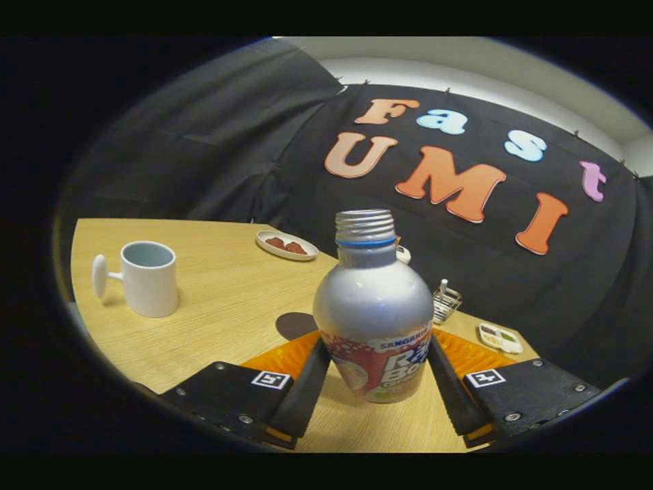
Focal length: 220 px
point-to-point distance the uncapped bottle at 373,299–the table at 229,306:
11.6 in.
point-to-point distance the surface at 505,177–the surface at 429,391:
34.4 in.
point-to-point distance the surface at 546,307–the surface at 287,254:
40.4 in.
